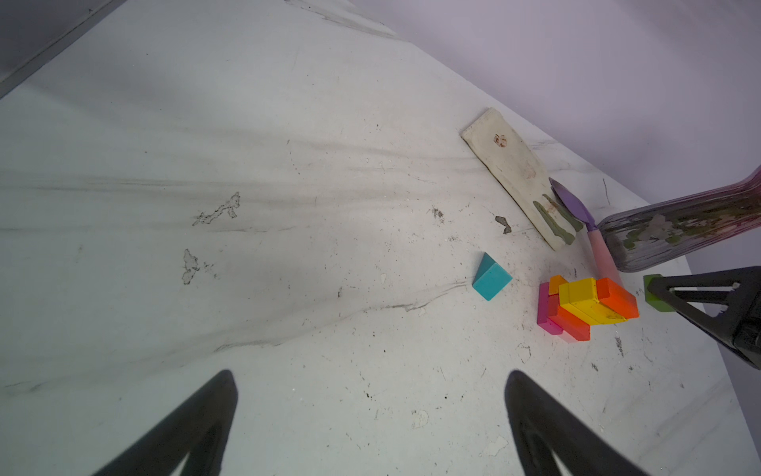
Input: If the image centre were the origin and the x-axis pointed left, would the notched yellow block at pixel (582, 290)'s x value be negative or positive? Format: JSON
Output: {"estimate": "negative"}
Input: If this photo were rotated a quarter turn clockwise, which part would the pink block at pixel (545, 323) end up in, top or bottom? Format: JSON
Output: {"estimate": "bottom"}
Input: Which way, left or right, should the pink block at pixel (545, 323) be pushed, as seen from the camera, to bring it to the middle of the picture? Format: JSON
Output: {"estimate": "left"}
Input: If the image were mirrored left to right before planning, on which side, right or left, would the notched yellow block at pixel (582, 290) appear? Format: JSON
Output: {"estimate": "left"}
